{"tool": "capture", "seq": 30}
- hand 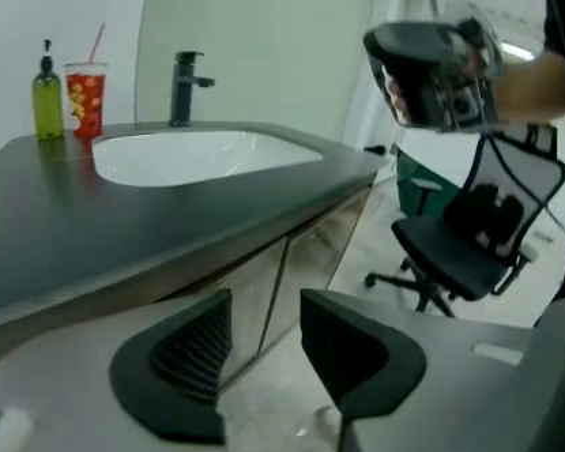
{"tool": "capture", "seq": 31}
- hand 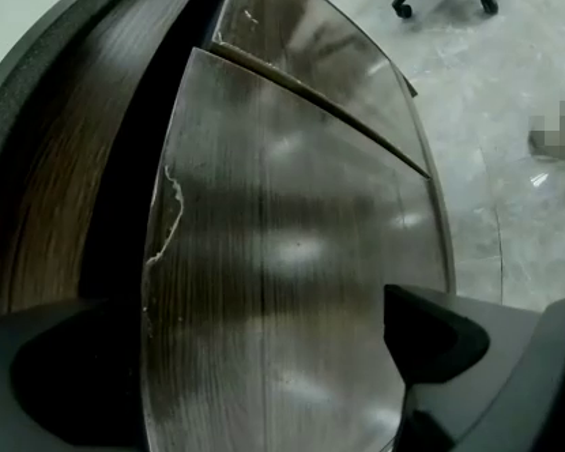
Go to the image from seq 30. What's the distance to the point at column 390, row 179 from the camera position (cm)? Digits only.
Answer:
289.2
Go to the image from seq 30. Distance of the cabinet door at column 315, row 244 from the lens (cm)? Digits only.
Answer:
39.4
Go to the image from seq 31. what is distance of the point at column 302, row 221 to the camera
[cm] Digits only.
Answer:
11.4
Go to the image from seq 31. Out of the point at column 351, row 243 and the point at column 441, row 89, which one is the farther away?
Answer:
point at column 441, row 89
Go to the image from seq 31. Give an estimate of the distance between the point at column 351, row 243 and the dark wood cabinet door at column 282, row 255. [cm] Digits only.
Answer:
4.8
